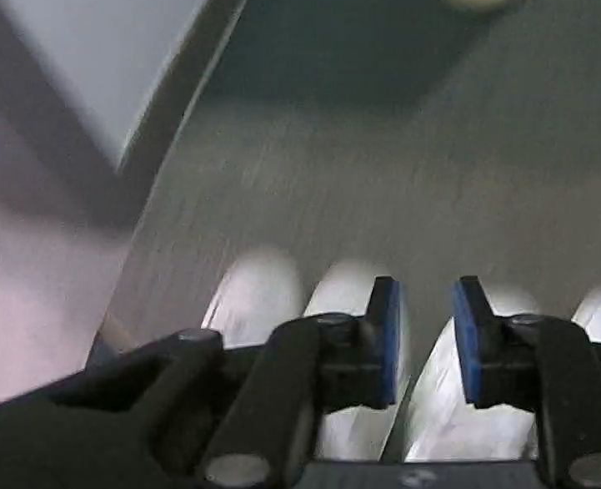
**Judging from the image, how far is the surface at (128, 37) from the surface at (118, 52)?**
Roughly 27 mm.

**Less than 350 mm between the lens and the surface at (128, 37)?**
Nope.

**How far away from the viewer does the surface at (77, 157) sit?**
Roughly 624 mm.

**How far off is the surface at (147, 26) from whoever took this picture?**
Roughly 714 mm.

